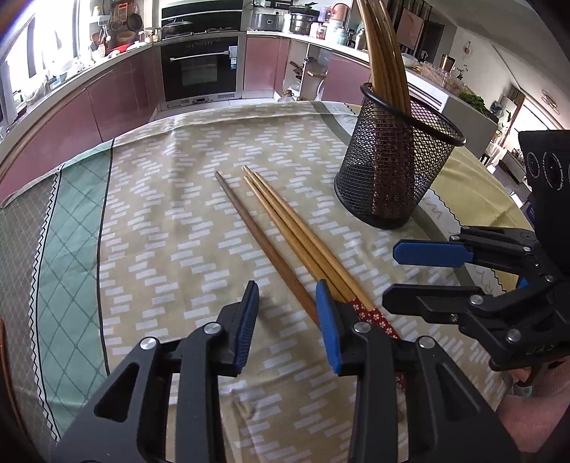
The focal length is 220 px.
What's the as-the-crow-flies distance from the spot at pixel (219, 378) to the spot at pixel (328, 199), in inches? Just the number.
6.3
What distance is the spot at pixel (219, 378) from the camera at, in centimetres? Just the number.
9.5
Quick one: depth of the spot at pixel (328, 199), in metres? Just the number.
0.187
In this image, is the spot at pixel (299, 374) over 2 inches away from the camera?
yes
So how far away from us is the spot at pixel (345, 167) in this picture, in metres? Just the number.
0.181
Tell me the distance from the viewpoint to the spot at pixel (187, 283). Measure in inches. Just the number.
5.0
